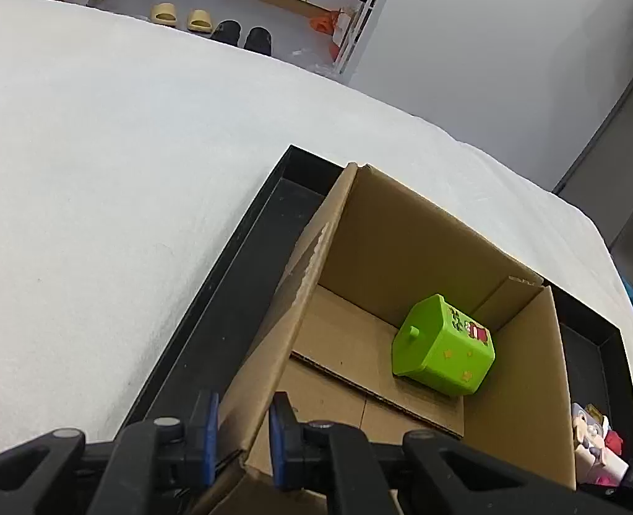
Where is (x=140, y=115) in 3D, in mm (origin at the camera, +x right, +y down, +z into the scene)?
(-170, -144, 420)

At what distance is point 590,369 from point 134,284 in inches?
18.37

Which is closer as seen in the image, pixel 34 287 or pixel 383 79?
pixel 34 287

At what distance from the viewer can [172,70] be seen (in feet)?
1.681

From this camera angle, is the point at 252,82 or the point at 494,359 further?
the point at 252,82

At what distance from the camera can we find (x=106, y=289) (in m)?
0.267

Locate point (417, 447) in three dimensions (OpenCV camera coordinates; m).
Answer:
(0.022, 0.039, 0.089)

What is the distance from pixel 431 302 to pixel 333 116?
1.140 feet

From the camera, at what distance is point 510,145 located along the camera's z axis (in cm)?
166.7

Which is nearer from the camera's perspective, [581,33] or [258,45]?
[581,33]

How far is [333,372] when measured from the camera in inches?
11.09

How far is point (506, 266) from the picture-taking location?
28.7 cm

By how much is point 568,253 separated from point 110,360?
0.596 meters

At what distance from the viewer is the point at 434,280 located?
1.017ft

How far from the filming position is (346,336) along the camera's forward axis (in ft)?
1.017

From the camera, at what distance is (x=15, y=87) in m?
0.383

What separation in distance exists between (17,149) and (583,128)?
1.841m
